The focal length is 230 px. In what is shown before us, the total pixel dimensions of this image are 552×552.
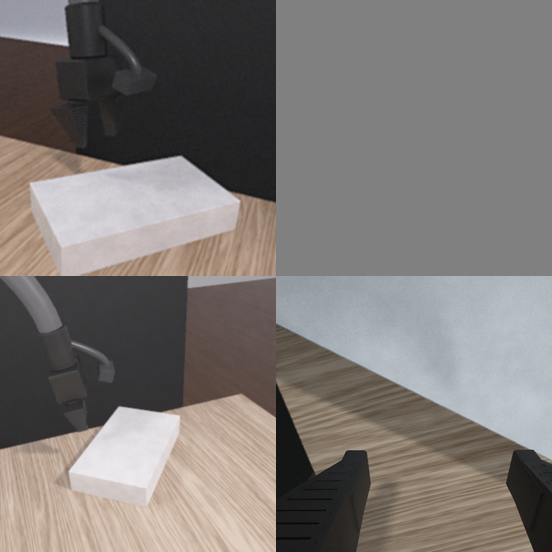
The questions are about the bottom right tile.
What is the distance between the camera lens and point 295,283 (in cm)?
11.4

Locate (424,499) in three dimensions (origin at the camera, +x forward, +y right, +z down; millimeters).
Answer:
(210, 9, 80)

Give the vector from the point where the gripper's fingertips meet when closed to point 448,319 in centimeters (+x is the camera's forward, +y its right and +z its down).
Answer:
(2.1, 0.7, -7.5)

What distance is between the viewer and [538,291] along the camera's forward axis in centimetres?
12.0

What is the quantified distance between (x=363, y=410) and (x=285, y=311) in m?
0.09

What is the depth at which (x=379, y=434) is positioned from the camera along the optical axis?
0.623 ft

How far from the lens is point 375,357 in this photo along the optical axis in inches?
4.96

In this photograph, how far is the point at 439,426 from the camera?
0.624 ft

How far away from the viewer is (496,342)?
0.13m

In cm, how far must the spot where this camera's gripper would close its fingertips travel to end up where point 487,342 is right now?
7.5

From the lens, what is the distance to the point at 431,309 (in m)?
0.12

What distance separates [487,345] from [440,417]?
0.08 metres

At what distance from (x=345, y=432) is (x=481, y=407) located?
112 millimetres

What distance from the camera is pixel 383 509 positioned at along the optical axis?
0.21 meters

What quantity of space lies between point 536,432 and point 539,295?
79mm

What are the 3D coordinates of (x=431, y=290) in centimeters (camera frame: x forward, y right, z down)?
(11.8, 0.9, -6.4)

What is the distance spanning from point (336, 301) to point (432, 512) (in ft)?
0.62

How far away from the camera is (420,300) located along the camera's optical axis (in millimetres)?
119

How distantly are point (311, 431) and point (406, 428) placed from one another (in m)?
0.08

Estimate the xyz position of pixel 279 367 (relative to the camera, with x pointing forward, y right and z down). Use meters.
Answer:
(0.171, -0.102, -0.035)
